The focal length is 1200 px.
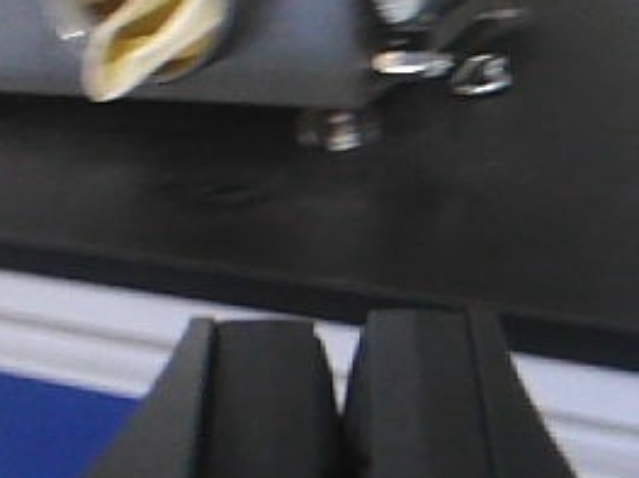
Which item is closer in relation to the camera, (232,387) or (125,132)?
(232,387)

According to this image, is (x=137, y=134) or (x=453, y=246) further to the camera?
(x=137, y=134)

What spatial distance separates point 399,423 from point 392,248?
0.558 meters

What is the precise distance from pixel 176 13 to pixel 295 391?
693mm

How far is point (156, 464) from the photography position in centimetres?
9.7

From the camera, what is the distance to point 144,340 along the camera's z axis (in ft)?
2.322

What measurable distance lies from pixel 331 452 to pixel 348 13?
68.0 centimetres

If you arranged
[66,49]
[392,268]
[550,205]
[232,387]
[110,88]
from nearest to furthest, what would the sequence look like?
1. [232,387]
2. [392,268]
3. [550,205]
4. [110,88]
5. [66,49]

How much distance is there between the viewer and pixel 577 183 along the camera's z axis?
71.5 centimetres

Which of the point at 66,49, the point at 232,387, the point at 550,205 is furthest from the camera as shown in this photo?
the point at 66,49

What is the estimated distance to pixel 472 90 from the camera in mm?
890

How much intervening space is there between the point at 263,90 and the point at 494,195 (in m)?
0.187

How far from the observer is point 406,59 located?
78.6 cm

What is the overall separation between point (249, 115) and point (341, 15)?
0.154m

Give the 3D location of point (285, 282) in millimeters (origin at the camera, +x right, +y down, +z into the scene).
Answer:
(-18, 23, 638)

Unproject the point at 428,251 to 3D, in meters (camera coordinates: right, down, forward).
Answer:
(0.059, 0.006, 0.651)

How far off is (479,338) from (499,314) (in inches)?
18.72

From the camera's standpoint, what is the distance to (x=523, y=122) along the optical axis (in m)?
0.822

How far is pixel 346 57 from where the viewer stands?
775 mm

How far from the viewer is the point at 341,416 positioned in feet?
0.362

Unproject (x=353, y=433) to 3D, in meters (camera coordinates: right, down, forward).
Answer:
(0.003, 0.016, 0.104)

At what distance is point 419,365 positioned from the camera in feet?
0.362

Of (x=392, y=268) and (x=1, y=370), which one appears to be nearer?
(x=392, y=268)
